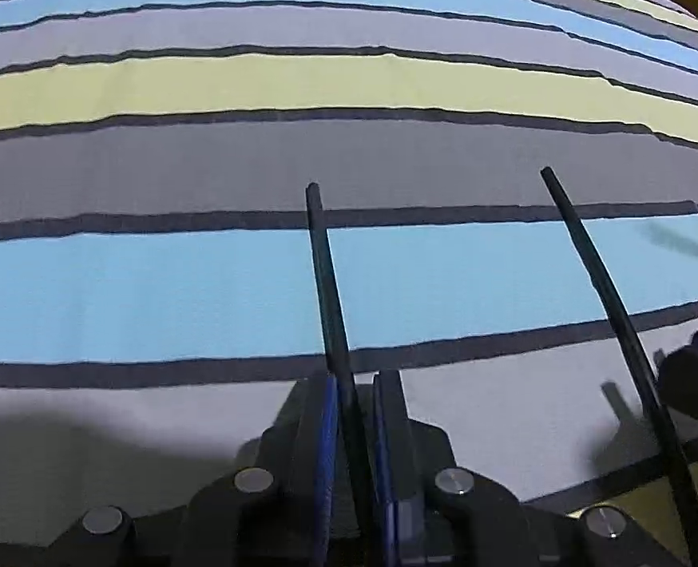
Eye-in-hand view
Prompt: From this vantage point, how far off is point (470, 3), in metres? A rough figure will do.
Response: 0.28 meters

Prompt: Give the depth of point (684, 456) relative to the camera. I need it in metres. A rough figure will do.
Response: 0.13 meters

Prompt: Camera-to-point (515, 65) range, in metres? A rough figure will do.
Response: 0.24 meters

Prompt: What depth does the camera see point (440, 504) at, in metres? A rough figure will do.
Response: 0.08 meters

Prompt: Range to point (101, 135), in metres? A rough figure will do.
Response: 0.17 meters

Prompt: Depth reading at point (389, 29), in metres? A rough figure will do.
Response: 0.24 meters

